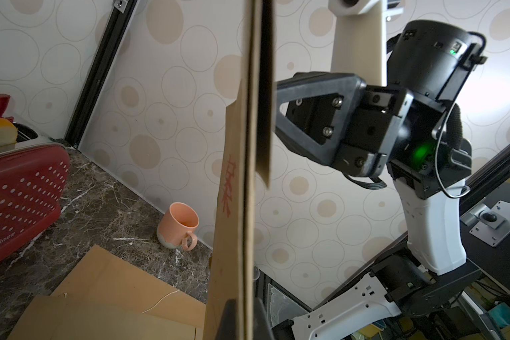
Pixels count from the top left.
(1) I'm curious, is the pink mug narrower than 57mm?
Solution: No.
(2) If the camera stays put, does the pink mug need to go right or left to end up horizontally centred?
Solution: right
